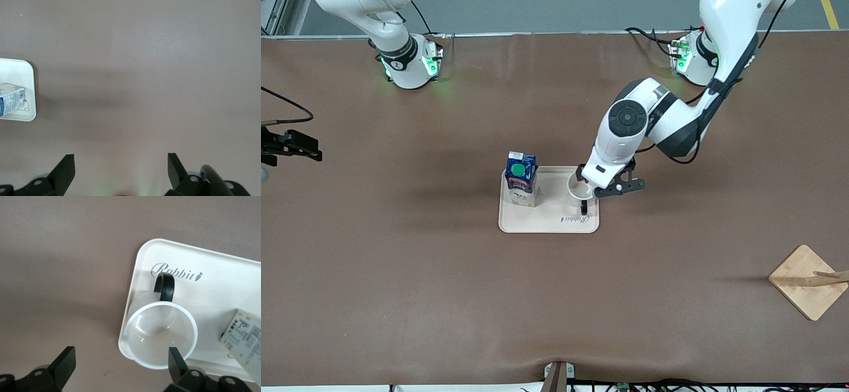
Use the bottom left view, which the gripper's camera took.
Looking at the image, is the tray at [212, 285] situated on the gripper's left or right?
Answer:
right
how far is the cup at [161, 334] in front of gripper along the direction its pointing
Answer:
~12.5 cm
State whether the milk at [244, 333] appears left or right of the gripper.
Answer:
right
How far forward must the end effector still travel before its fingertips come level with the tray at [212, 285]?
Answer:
~11.7 cm
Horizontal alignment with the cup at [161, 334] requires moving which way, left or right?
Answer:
right
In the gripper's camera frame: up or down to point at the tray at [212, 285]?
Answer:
up
